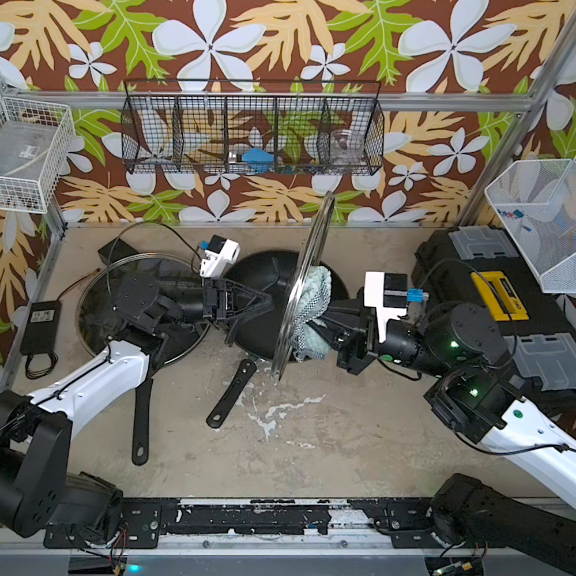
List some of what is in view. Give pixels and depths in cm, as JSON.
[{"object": "black power adapter", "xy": [42, 329], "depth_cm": 100.0}, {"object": "black base rail", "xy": [408, 523], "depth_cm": 75.7}, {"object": "black wire basket", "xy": [230, 128], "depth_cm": 99.2}, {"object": "white wire basket", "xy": [12, 155], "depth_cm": 87.3}]
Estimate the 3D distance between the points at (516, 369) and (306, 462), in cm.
42.2
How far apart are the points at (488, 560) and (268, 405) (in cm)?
45.6
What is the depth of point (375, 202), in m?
1.208
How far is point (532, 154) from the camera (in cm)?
98.7
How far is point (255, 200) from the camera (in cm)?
121.9
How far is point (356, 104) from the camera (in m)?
0.939
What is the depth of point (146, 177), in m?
1.143
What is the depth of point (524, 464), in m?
0.481
